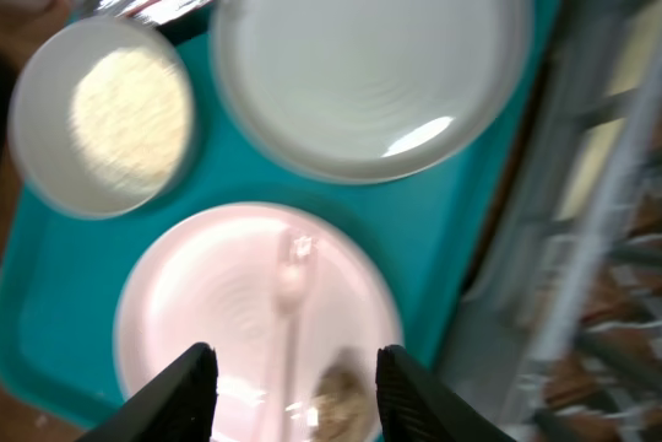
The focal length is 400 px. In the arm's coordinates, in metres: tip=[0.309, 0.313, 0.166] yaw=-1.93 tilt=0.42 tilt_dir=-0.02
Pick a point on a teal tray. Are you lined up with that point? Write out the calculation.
Teal tray: at (412, 219)
Where the gripper would land: (334, 265)
Offset right in the image: about 0.049 m
Offset up in the image: about 0.030 m
Image right, in the arm's axes = (cos(yaw), sin(yaw)) = (cos(-1.93), sin(-1.93)) = (-0.352, -0.936)
Image up, in the arm's axes = (-sin(yaw), cos(yaw)) = (0.936, -0.352)
Move = offset right * image right + offset up * image up = 0.049 * (-0.352, -0.936) + 0.030 * (0.936, -0.352) = (0.011, -0.056) m
Target = tip + move = (0.309, 0.313) + (0.011, -0.056) = (0.320, 0.257) m
Distance to move = sqrt(0.011^2 + (-0.056)^2) = 0.057 m
Lined up (within 0.02 m)? 0.057 >= 0.02, so no
